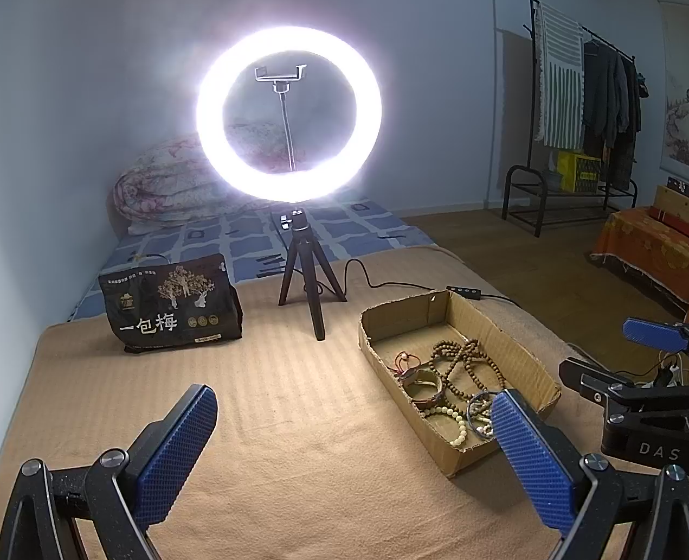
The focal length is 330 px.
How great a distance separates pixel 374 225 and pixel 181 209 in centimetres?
70.2

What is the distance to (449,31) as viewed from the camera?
5.031 feet

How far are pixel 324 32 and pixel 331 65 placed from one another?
0.165 feet

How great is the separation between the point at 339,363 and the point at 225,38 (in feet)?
5.024

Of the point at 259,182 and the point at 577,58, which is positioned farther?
the point at 577,58

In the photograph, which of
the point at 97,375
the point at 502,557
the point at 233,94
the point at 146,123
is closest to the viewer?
the point at 502,557

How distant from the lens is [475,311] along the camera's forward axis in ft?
1.538

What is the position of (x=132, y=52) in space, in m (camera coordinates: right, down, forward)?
(-0.974, -1.057, 1.033)

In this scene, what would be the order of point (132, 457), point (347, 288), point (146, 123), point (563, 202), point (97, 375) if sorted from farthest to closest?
1. point (563, 202)
2. point (146, 123)
3. point (347, 288)
4. point (97, 375)
5. point (132, 457)

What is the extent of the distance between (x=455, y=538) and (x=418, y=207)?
1977 millimetres

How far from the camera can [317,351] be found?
0.503 m

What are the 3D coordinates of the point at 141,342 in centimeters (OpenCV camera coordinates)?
(-34.9, 10.4, 49.2)

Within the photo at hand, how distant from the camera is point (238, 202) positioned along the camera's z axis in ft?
3.930

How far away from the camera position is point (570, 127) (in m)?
1.619

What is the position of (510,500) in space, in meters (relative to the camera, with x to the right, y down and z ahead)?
(0.176, 0.231, 0.264)

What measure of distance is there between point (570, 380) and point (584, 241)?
2.073 metres

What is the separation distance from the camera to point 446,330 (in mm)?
516

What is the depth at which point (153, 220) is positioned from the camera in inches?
42.58

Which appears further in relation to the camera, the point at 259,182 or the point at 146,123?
the point at 146,123

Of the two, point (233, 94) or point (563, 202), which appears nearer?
point (233, 94)

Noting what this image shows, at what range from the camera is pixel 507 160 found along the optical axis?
207.2 centimetres

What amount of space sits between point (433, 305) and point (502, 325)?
5.29 inches

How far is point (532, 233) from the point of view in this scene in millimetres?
1776
